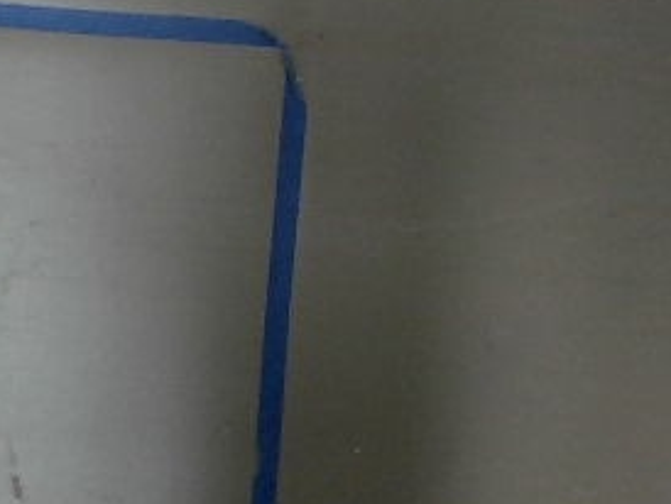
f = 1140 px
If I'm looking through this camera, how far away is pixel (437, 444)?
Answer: 48.9 centimetres
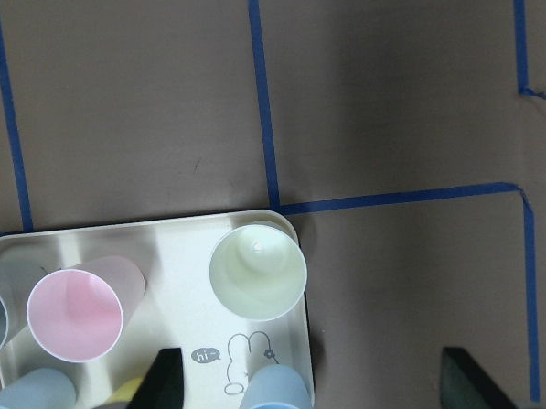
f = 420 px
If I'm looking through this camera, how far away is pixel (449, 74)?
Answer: 38.5 centimetres
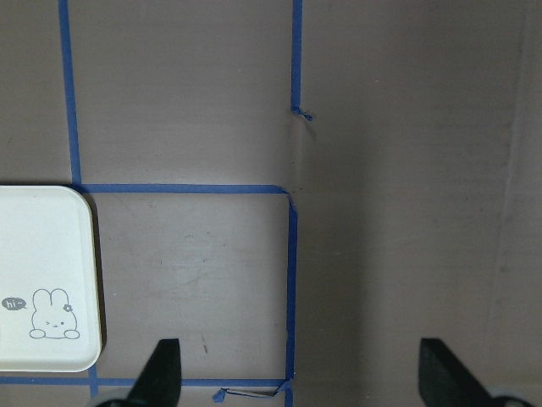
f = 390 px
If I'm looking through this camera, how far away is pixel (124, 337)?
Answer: 47.0 centimetres
